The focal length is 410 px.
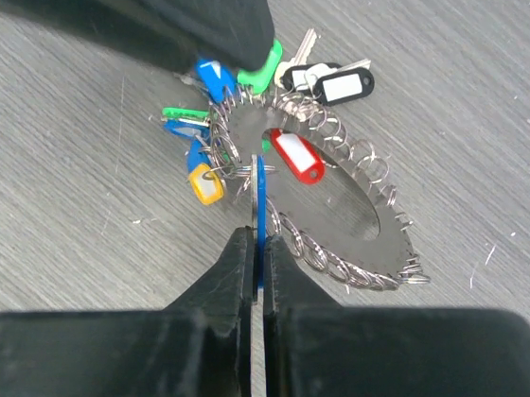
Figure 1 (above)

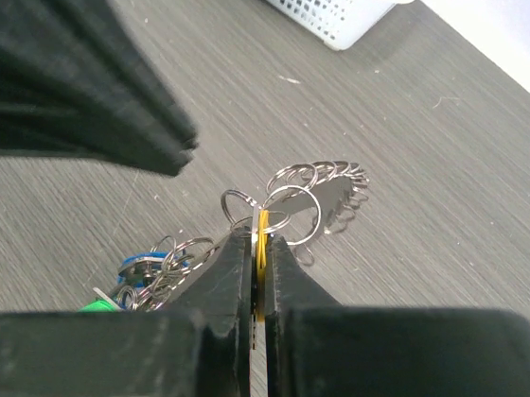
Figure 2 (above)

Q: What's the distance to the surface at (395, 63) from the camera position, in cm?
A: 50.8cm
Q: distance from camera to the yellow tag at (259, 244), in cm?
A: 12.8cm
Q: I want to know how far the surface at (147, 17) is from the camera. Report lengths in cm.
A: 42.1cm
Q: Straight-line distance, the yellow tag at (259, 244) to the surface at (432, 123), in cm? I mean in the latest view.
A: 40.6cm
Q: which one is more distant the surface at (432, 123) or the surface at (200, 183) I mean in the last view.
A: the surface at (432, 123)
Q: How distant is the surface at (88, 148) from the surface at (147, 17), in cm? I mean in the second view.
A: 35.1cm
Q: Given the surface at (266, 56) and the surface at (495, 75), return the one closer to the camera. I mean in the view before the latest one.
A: the surface at (266, 56)
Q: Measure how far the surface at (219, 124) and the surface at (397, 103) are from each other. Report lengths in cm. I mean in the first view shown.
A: 13.8cm
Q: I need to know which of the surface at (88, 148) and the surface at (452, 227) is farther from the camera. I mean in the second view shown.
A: the surface at (452, 227)
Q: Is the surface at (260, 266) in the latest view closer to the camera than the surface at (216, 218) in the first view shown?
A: yes
